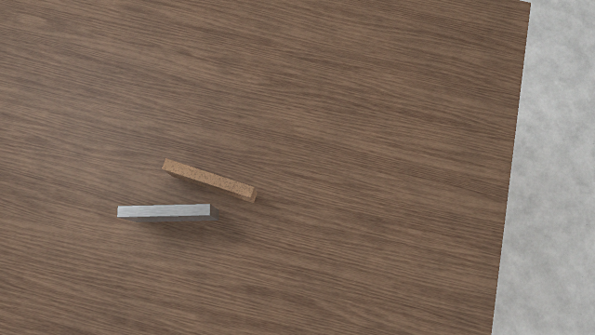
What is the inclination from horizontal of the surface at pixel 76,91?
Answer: 0 degrees
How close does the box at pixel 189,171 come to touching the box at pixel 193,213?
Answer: 0.027 m
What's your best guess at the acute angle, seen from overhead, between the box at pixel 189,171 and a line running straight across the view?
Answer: 18 degrees
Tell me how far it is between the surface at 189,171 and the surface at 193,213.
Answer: 0.066 m
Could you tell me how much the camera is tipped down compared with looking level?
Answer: 77 degrees
